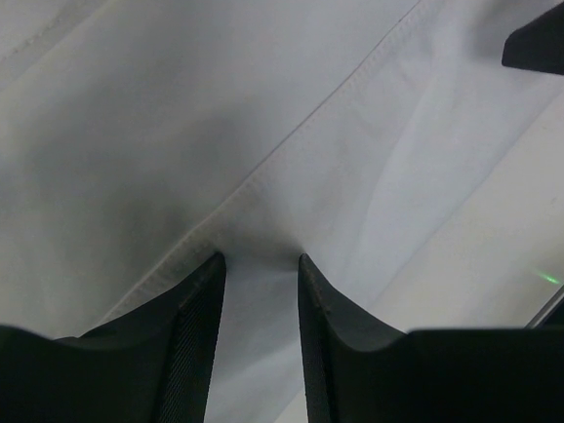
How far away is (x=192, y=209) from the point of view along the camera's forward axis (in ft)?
0.450

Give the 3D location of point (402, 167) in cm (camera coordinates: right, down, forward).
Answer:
(5.9, -2.2, 18.9)

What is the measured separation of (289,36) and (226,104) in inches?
1.39

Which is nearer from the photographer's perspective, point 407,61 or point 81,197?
point 81,197

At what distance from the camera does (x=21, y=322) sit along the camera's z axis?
123 millimetres

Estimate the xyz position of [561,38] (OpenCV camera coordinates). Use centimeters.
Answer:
(10.3, -6.4, 14.3)

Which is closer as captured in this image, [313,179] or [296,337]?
[313,179]

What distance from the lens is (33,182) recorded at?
11.3 cm

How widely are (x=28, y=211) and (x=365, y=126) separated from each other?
13.2cm

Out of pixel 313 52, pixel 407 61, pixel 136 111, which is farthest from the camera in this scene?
pixel 407 61

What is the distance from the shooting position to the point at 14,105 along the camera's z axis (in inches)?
4.15

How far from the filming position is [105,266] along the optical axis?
12.9 centimetres

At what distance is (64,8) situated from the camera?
0.338 ft

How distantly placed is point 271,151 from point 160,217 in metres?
0.049

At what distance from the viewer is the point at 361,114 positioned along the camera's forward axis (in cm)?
16.7

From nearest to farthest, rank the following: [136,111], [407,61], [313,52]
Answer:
[136,111] < [313,52] < [407,61]

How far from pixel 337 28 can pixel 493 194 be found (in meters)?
0.159

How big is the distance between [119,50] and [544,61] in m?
0.156

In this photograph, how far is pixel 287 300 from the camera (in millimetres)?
174

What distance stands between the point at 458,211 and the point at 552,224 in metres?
0.127

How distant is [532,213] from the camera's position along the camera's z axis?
0.913ft

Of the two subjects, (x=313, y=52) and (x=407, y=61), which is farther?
(x=407, y=61)

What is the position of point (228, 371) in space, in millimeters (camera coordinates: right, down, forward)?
(-25, 74, 175)
